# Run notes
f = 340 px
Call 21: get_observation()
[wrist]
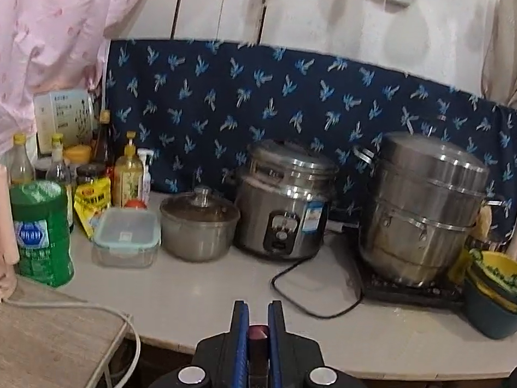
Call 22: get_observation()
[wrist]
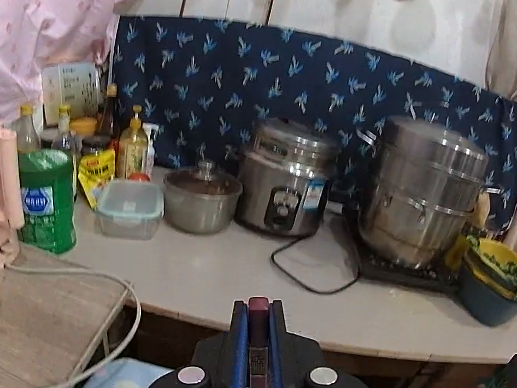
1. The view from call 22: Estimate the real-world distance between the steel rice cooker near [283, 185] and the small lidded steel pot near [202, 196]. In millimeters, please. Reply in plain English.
Around 183 mm.
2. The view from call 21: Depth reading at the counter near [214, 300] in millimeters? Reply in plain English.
Maybe 645 mm.
